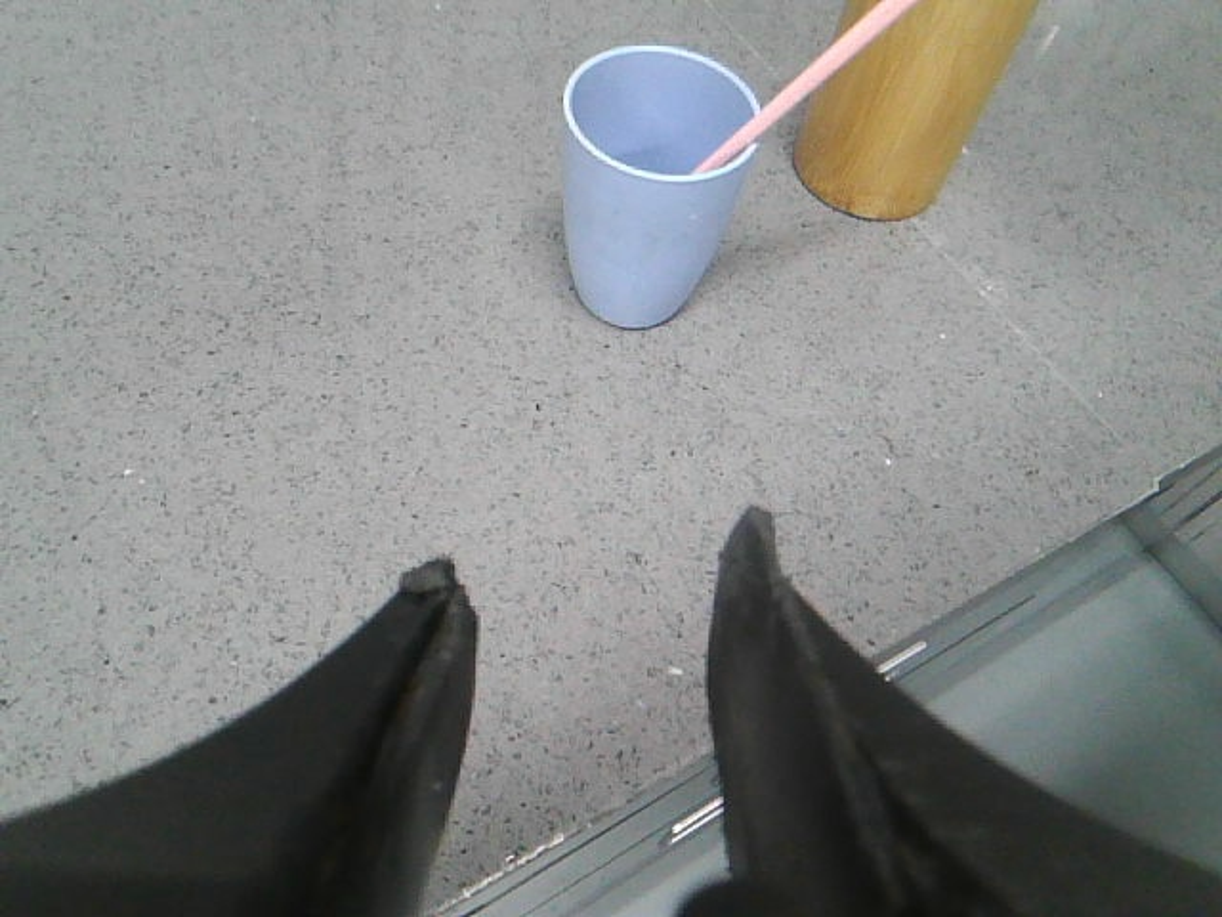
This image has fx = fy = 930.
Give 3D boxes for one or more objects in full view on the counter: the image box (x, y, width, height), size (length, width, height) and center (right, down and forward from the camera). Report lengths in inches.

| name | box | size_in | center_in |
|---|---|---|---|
| light blue cup | [563, 46, 195, 283] | [3.0, 2.9, 4.3] | [0.5, -4.2, 15.9] |

